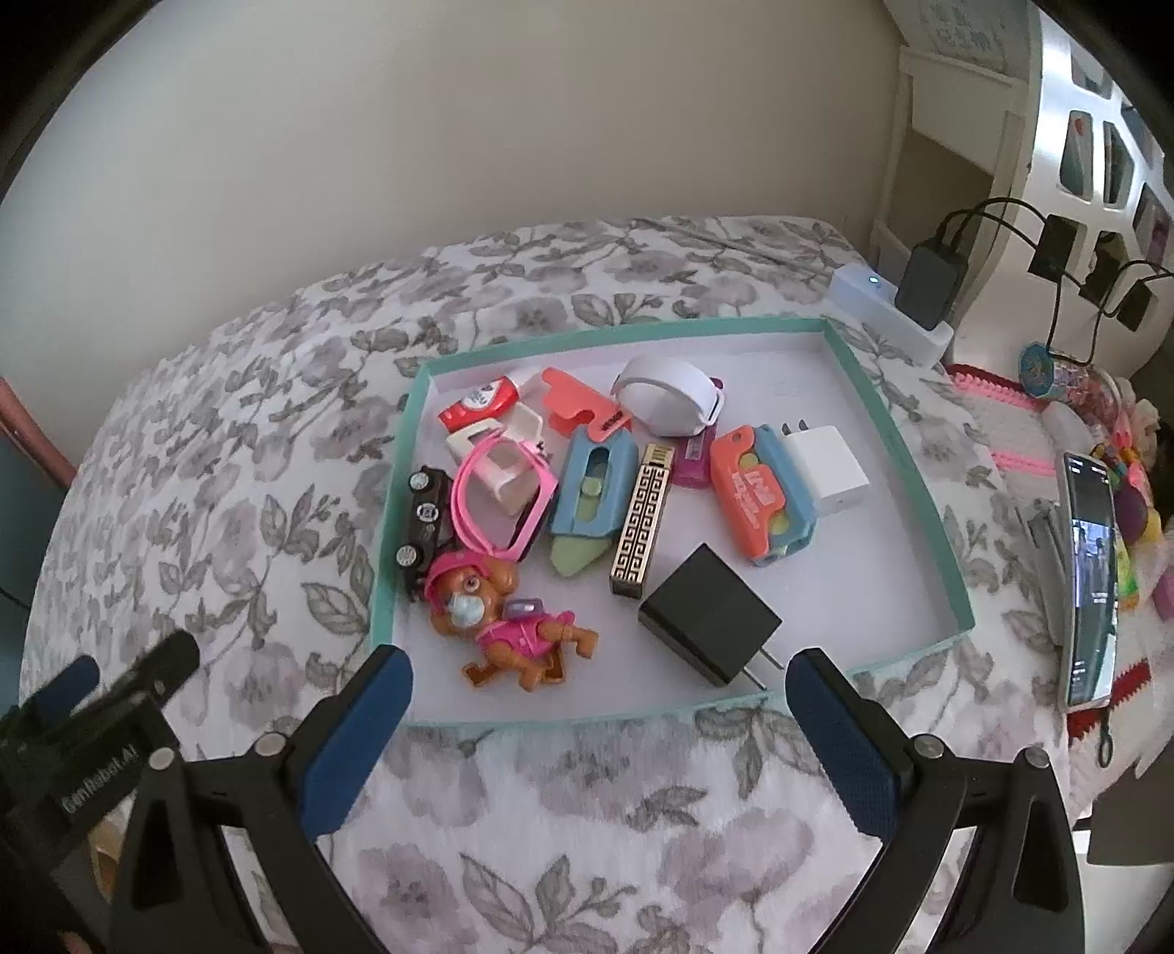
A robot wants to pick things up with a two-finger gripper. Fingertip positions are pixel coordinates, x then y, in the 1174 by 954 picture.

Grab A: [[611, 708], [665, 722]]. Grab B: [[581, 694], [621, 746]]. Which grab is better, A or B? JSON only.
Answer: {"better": "B", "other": "too_narrow"}

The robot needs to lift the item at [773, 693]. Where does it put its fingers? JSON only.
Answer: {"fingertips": [[635, 689], [641, 742]]}

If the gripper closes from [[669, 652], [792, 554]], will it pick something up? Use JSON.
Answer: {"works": false, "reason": "blocked"}

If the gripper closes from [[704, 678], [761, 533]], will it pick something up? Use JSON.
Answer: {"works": false, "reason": "blocked"}

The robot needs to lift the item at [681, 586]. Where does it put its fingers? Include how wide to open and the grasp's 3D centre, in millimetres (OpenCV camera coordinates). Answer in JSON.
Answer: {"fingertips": [[660, 674], [749, 581]], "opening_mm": 62, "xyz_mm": [52, 50, 200]}

